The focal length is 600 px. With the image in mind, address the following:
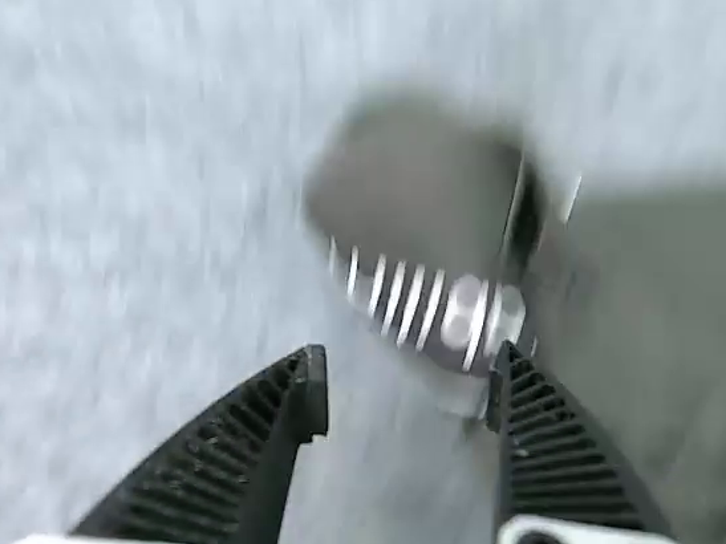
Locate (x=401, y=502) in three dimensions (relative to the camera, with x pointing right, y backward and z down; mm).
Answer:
(14, -220, 83)

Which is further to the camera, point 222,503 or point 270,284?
point 270,284

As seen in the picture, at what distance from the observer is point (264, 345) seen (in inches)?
7.78

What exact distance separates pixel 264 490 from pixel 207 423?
15 mm

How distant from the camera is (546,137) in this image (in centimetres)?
23.3

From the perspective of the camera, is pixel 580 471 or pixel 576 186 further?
pixel 576 186

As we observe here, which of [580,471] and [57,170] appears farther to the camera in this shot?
[57,170]

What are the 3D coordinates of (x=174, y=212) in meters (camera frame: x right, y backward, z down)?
(-0.060, -0.192, -0.019)

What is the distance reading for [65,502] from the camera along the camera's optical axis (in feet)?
0.626

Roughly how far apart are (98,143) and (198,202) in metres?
0.035

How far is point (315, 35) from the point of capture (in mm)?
218

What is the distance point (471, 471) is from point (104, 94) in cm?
18.1

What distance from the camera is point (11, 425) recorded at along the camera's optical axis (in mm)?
186

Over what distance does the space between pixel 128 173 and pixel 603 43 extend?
7.34 inches

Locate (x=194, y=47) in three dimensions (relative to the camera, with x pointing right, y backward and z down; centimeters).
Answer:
(-5.7, -20.1, -7.6)

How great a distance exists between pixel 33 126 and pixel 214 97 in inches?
2.20

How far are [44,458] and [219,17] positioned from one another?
0.156 meters

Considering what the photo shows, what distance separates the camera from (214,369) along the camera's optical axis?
19.4 centimetres

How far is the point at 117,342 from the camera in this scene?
0.190 metres

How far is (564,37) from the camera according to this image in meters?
0.238

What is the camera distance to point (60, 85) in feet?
0.617
